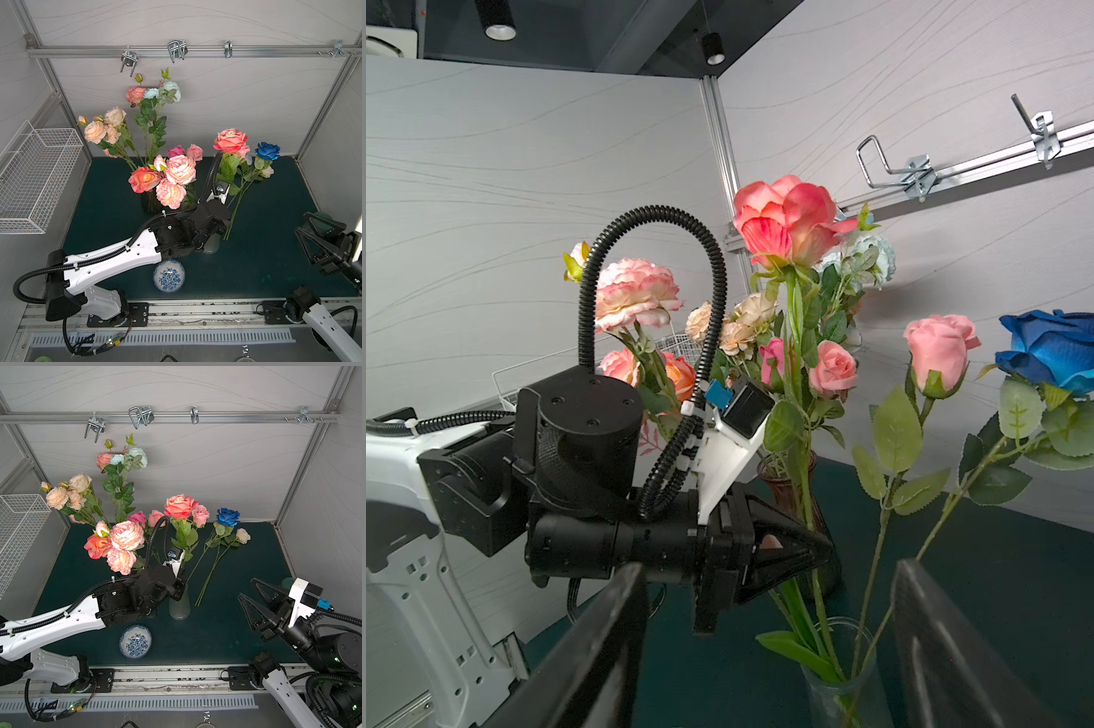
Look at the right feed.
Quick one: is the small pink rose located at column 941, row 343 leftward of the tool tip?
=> no
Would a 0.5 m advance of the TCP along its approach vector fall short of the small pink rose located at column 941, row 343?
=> no
